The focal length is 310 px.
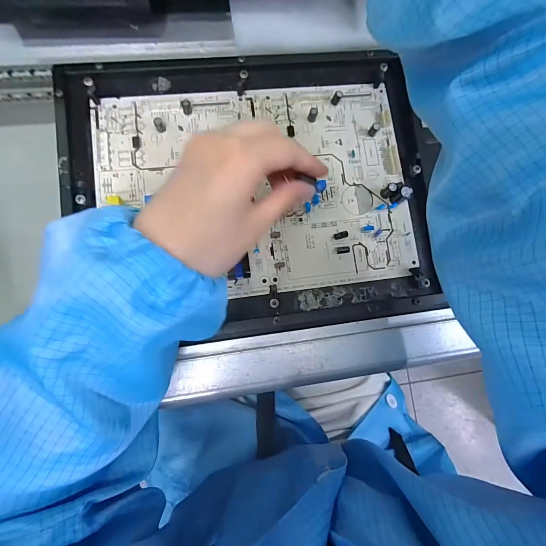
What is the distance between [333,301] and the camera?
0.28 m

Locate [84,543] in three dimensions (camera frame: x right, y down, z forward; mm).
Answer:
(-114, 163, 187)

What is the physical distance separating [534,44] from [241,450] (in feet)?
1.41

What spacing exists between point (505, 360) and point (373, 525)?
0.439 feet

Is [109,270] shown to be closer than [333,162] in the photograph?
Yes

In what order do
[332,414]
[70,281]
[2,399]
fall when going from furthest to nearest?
[332,414] > [2,399] > [70,281]

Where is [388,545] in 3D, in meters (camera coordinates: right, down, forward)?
(0.067, 0.157, 0.178)

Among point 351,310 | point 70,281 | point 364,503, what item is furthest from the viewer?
point 351,310

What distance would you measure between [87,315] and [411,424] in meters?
0.52

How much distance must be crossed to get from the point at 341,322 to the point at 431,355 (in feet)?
0.27

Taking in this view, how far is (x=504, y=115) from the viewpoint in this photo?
5.65 inches

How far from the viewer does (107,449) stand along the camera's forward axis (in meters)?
0.18

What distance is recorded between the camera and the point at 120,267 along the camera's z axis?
0.13 meters

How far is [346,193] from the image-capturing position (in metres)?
0.30

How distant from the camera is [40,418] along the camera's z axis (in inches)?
6.33

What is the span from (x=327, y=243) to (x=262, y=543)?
8.69 inches

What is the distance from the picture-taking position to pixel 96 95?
27.6 centimetres

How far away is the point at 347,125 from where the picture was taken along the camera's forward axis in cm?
30.6

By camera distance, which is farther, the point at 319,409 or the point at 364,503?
the point at 319,409

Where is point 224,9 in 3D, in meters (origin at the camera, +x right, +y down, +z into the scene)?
(-0.045, -0.247, 0.291)

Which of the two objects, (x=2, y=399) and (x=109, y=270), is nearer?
(x=109, y=270)

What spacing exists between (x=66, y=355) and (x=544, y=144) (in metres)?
0.24

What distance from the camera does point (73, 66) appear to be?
27.8 cm
